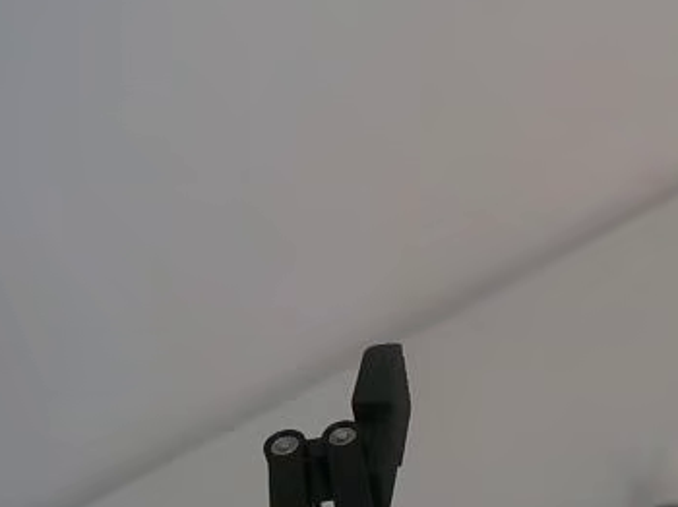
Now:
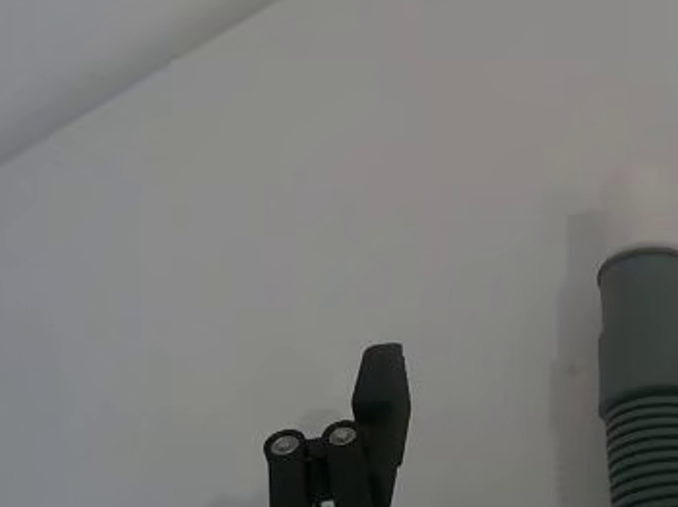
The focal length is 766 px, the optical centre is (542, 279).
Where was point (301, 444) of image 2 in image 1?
on the gripper
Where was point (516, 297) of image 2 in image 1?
out of view
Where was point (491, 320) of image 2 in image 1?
out of view
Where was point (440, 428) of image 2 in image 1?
out of view
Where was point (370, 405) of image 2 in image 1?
on the gripper
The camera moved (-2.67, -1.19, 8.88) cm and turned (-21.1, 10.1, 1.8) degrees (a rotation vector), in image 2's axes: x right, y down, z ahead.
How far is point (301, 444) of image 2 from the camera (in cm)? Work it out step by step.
Same point in image 1: it moves with the camera, so can't triangulate
Depth by eye ~ 14.7 cm
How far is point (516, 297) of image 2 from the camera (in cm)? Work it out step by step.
Same point in image 1: out of view, so can't triangulate
Depth by eye ~ 19.6 cm
